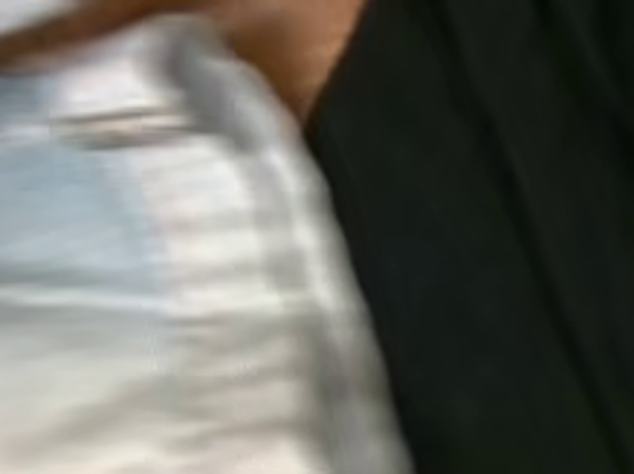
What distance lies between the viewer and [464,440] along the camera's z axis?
0.846ft

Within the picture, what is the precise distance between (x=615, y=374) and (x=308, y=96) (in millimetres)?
110

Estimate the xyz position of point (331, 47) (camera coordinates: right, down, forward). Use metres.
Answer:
(0.005, -0.050, 0.251)

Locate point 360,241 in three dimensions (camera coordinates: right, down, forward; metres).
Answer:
(0.013, 0.001, 0.257)

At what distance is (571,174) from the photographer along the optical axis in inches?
9.32

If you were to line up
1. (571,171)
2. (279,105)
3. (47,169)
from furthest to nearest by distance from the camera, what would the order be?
(47,169) → (279,105) → (571,171)

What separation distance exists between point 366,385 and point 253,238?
5.1 cm

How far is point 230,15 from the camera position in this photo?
257 millimetres

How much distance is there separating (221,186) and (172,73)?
0.033 meters

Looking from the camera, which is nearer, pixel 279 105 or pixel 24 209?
pixel 279 105

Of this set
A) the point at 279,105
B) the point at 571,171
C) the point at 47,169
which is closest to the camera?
the point at 571,171

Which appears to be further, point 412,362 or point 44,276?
point 44,276

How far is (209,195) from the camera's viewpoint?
0.876 feet

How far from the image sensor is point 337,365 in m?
0.263

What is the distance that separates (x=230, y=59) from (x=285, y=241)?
5.1cm

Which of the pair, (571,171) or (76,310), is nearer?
(571,171)

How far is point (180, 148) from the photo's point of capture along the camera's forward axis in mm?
267

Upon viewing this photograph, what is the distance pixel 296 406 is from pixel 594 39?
0.127m

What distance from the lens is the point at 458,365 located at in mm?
255

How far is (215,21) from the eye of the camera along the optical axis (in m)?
0.259

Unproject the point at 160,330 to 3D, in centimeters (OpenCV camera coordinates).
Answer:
(-4.2, 2.7, 27.7)

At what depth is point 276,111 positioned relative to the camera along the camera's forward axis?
258mm

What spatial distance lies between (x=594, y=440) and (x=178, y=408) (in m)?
0.117
